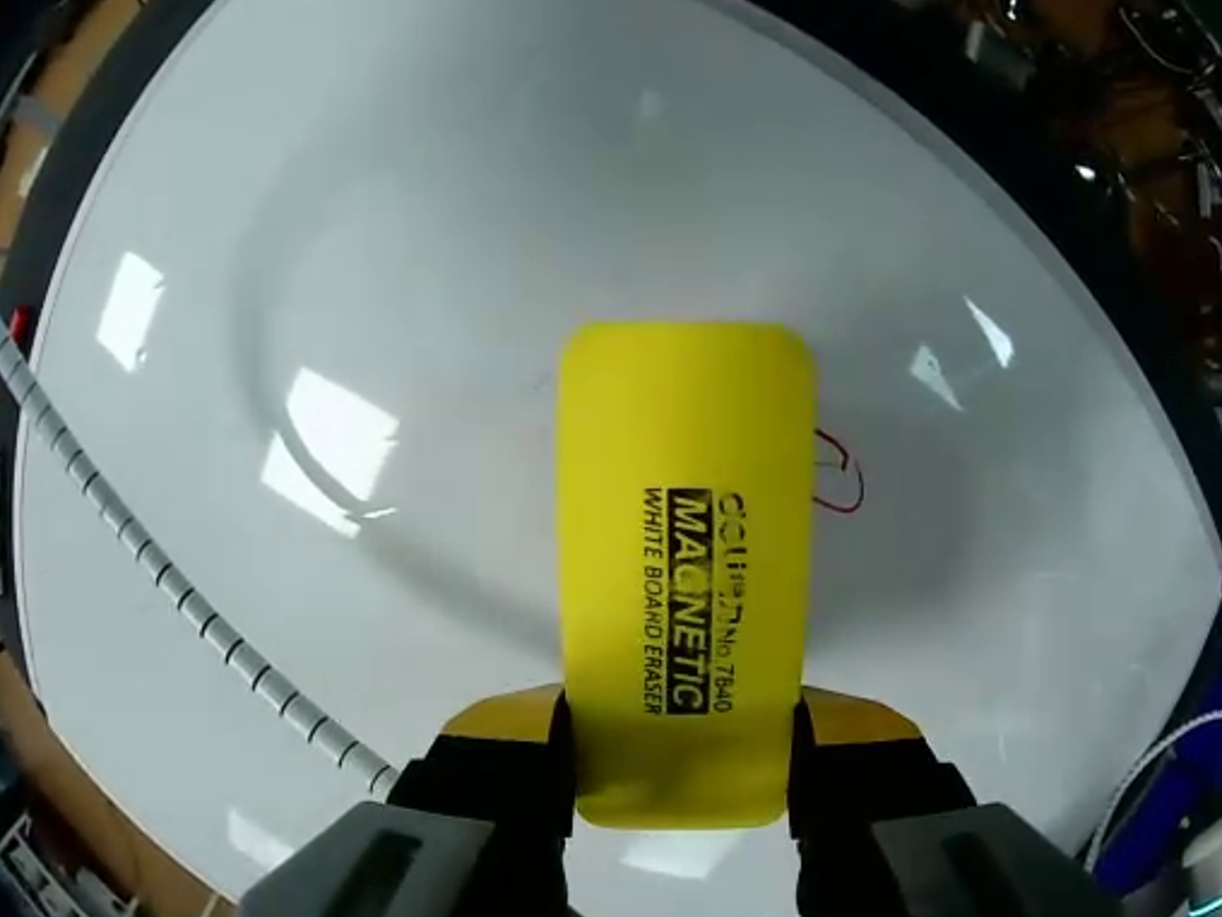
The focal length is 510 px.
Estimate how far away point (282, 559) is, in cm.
13.7
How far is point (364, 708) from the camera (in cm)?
14.7
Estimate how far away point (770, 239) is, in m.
0.155
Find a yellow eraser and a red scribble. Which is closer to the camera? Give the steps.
Yellow eraser: at (681, 415), depth ≈ 8.5 cm
Red scribble: at (831, 439), depth ≈ 16.5 cm
Depths: 8.5 < 16.5
Answer: yellow eraser
